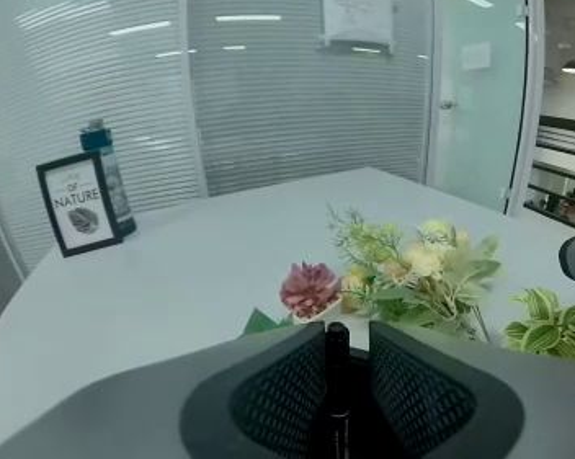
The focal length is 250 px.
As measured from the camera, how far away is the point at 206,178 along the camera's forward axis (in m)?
0.981

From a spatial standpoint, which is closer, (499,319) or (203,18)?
(499,319)

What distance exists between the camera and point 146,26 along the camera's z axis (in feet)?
2.285

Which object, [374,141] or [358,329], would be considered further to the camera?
[374,141]

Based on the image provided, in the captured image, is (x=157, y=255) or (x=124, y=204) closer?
(x=157, y=255)

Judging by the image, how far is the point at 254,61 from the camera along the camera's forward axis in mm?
813

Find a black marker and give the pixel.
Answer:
(337, 409)

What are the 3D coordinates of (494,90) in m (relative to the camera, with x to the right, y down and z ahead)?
(1.433, -0.992, 1.181)

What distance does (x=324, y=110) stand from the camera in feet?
3.045

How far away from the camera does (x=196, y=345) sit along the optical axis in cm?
27.3

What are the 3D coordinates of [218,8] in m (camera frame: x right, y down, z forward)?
(-0.301, -0.777, 0.710)

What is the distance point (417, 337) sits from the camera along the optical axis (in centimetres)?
8.4

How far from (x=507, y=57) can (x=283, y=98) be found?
1.632m

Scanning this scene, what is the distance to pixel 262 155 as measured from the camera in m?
0.977

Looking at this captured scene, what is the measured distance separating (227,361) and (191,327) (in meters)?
0.256

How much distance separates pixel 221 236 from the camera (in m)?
0.506

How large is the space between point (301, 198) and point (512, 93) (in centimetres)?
175.1

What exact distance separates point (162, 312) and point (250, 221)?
27.0 cm
